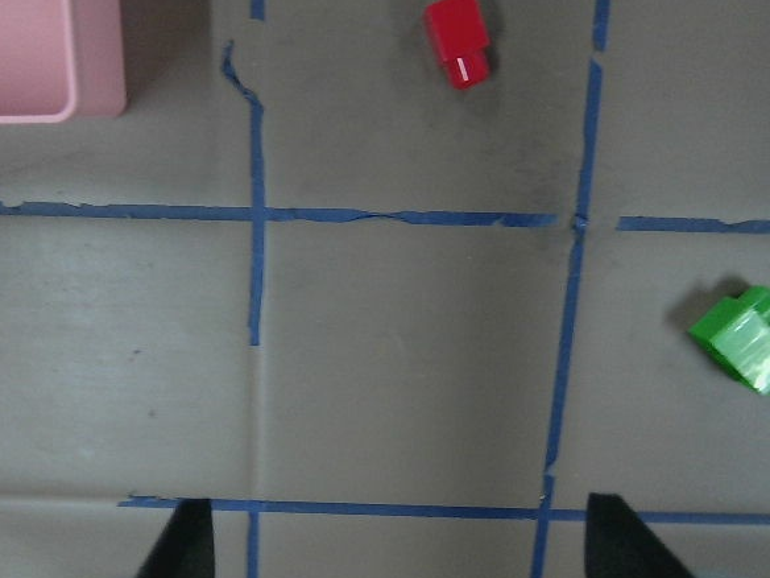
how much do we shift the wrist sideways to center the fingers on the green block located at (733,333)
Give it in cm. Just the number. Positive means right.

26.1

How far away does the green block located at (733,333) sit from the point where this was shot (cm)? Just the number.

43.8

